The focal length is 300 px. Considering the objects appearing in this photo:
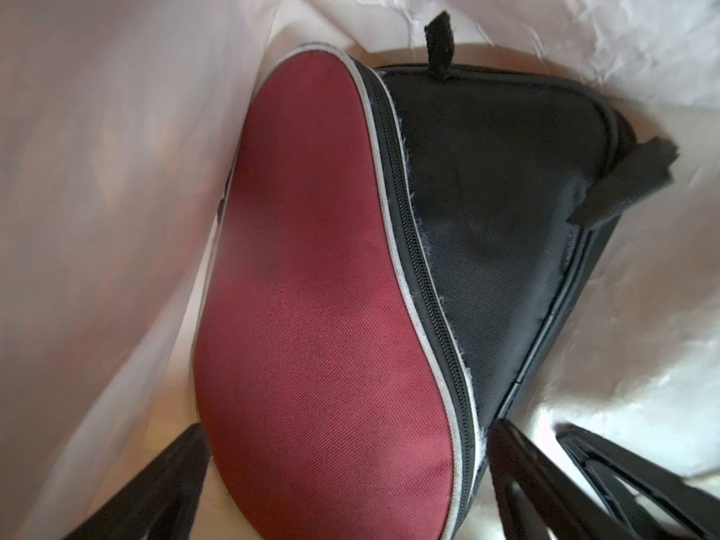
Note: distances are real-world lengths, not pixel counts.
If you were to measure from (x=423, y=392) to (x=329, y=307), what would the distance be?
0.191 ft

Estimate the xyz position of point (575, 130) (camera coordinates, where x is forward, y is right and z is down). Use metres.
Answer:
(0.178, 0.122, -0.074)

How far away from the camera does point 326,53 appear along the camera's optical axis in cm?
16.5

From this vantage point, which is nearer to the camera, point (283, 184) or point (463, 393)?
point (463, 393)

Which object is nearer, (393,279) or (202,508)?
(393,279)

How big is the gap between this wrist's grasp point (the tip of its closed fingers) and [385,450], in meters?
0.07

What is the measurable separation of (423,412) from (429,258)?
2.93 inches

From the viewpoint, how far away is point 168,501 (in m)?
0.07

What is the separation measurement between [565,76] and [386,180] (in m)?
0.14

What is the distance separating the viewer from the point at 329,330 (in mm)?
155

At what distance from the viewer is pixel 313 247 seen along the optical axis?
0.523ft

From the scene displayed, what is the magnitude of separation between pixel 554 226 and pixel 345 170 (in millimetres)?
124

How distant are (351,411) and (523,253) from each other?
4.99 inches

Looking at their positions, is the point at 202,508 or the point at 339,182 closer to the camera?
the point at 339,182

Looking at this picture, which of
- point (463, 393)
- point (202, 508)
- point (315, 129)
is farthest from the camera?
point (202, 508)

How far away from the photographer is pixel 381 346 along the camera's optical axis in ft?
0.48

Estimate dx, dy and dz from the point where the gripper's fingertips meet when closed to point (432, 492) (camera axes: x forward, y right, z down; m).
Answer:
(0.052, 0.039, 0.050)

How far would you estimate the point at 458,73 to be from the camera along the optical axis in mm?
191

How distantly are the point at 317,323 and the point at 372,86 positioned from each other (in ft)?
0.39

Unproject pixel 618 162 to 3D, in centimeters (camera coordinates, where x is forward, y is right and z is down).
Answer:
(17.5, 14.4, -5.6)

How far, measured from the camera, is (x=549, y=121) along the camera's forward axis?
17.9 cm

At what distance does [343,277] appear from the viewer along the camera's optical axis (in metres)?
0.15

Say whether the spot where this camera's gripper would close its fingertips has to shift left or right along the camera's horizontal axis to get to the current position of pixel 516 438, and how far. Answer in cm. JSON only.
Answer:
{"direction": "right", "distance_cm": 4.8}

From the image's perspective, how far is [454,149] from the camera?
0.18 m

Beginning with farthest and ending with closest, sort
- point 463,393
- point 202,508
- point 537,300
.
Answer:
1. point 202,508
2. point 537,300
3. point 463,393

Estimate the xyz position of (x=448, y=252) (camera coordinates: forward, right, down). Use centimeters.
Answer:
(17.5, 5.0, -1.0)

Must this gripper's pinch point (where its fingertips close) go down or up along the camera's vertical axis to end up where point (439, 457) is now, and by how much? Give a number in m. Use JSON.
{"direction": "down", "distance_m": 0.033}
